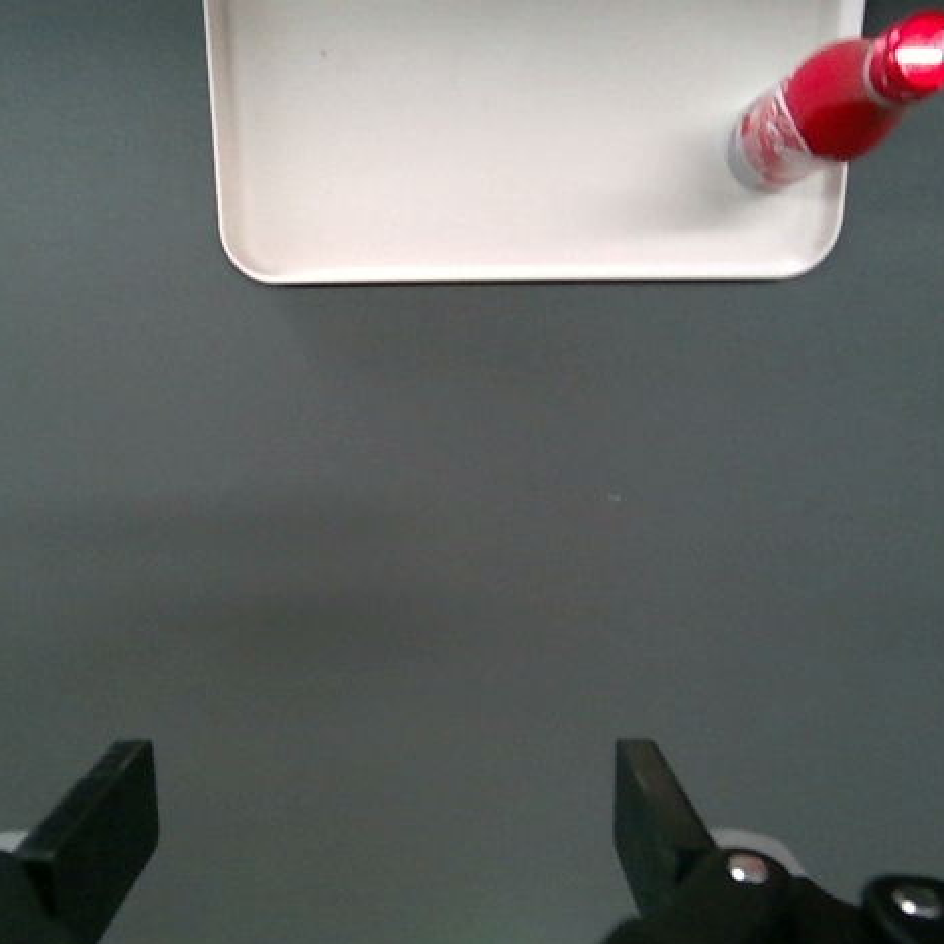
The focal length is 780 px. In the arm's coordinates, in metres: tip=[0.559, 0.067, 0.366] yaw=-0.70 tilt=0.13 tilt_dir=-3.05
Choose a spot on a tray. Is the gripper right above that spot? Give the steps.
Tray: at (476, 142)
Where the gripper would land: (466, 441)
Error right in the picture ≈ 0.009 m
Error up in the picture ≈ 0.185 m
Picture right, in the arm's axes = (cos(yaw), sin(yaw)) = (cos(-0.70), sin(-0.70)) = (0.765, -0.644)
Picture up, in the arm's axes = (-sin(yaw), cos(yaw)) = (0.644, 0.765)
Move = error right × picture right + error up × picture up = 0.009 × (0.765, -0.644) + 0.185 × (0.644, 0.765) = (0.126, 0.136) m
Target = tip + move = (0.559, 0.067) + (0.126, 0.136) = (0.685, 0.203) m
Length of the move = √(0.126² + 0.136²) = 0.185 m
Lined up (within 0.02 m)? 0.185 ≥ 0.02, so no
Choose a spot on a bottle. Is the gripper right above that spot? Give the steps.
Bottle: at (833, 112)
Where the gripper would land: (466, 441)
Error right in the picture ≈ 0.170 m
Error up in the picture ≈ 0.166 m
Picture right, in the arm's axes = (cos(yaw), sin(yaw)) = (cos(-0.70), sin(-0.70)) = (0.765, -0.644)
Picture up, in the arm's axes = (-sin(yaw), cos(yaw)) = (0.644, 0.765)
Move = error right × picture right + error up × picture up = 0.170 × (0.765, -0.644) + 0.166 × (0.644, 0.765) = (0.237, 0.018) m
Target = tip + move = (0.559, 0.067) + (0.237, 0.018) = (0.796, 0.085) m
Length of the move = √(0.237² + 0.018²) = 0.238 m
Lined up (within 0.02 m)? 0.238 ≥ 0.02, so no
